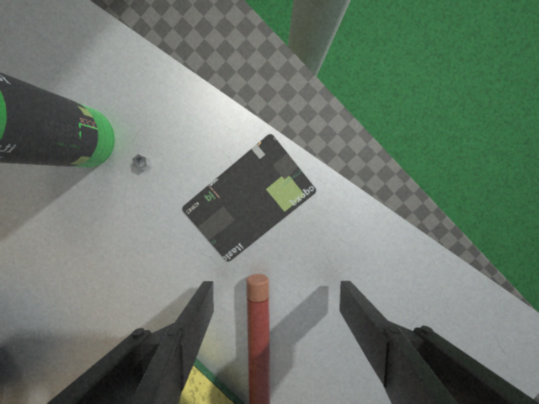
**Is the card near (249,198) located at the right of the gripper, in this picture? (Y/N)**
N

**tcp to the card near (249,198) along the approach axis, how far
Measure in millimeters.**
About 14 mm

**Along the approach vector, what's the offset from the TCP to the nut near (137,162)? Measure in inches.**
About 0.6 in

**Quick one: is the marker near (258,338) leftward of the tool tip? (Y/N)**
Y

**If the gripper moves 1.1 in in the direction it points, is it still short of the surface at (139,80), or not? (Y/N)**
N

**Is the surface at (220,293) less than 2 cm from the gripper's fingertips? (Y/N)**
N

